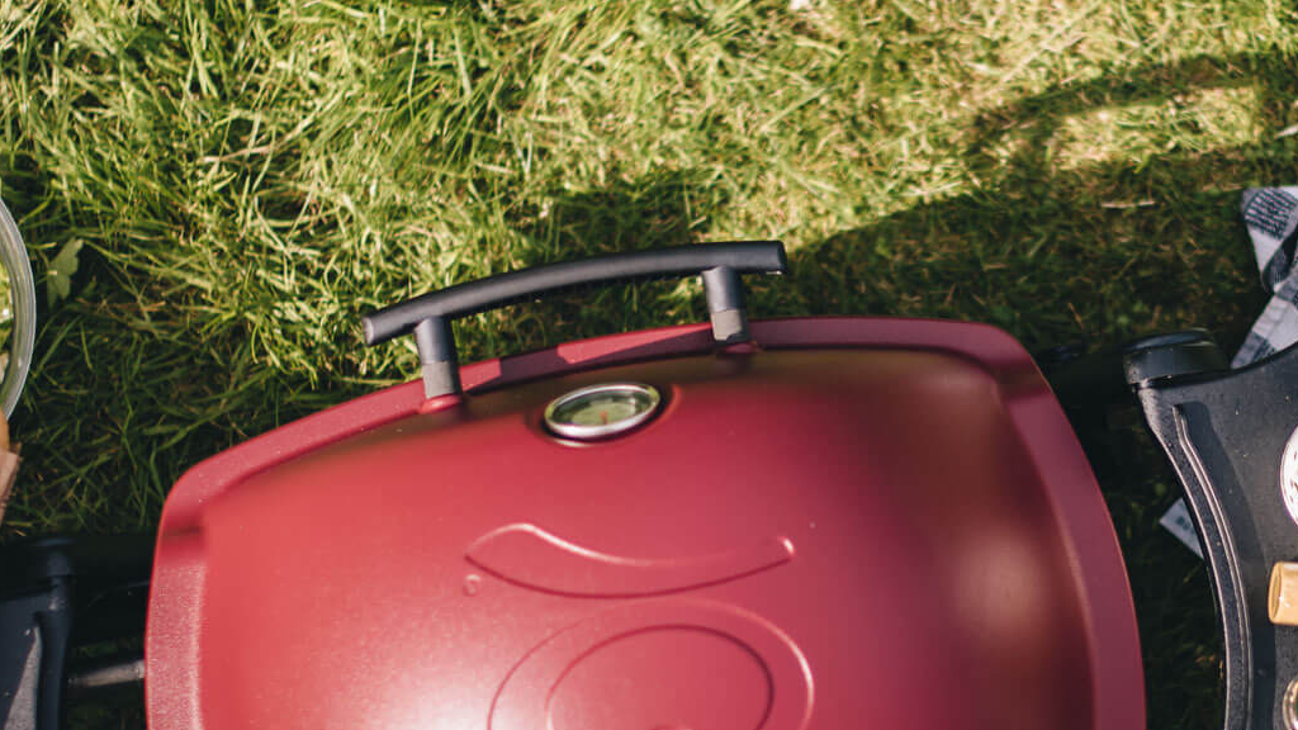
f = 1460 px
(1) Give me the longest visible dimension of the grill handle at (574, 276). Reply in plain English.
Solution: around 8.2 in
